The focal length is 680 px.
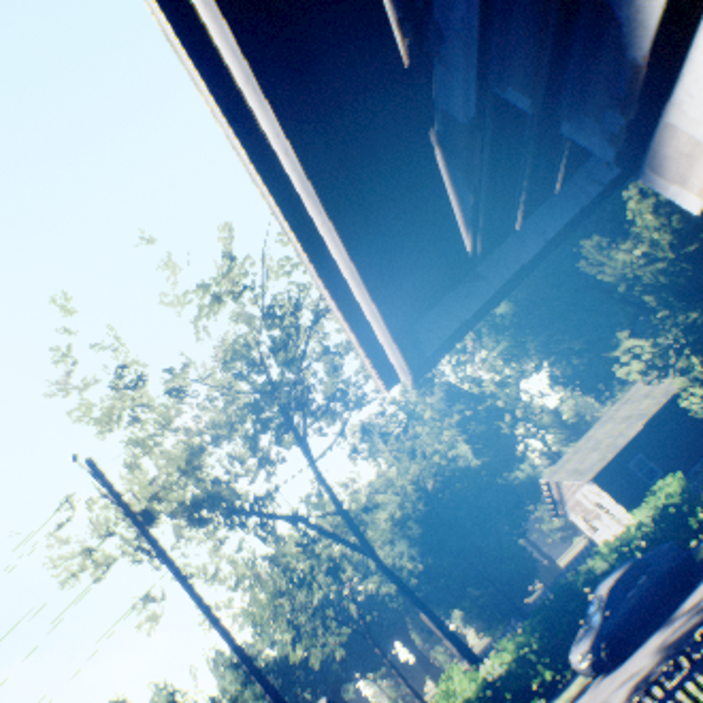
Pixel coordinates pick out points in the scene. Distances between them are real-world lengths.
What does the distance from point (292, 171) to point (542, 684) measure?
26438 mm

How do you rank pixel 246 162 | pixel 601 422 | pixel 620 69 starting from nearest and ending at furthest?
pixel 620 69
pixel 246 162
pixel 601 422

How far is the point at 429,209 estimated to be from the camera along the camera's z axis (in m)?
2.64

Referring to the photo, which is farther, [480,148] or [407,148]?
[407,148]

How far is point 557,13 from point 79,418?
2539cm

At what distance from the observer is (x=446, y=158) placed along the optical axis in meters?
2.49

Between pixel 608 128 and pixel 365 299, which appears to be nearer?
pixel 608 128

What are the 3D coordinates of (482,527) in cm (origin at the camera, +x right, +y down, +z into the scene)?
(1228, 1704, 6602)

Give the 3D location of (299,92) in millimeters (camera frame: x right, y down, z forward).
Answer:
(-153, -707, 1914)

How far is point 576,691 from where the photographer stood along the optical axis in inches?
838

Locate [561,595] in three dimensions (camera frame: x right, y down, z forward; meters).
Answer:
(7.78, 9.26, 26.01)

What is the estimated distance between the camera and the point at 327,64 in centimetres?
208

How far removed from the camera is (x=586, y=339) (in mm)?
77070

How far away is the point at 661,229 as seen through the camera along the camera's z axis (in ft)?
45.0

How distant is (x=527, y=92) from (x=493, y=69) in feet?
0.39

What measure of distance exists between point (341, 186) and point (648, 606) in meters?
22.2

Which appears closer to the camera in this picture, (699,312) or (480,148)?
(480,148)

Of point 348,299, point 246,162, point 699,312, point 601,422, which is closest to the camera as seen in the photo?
point 246,162

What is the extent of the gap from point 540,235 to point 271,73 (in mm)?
1562

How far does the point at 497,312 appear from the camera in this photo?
65.3m

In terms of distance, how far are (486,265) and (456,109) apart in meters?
0.89

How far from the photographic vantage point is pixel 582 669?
67.6 feet

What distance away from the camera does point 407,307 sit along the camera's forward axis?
9.28 ft
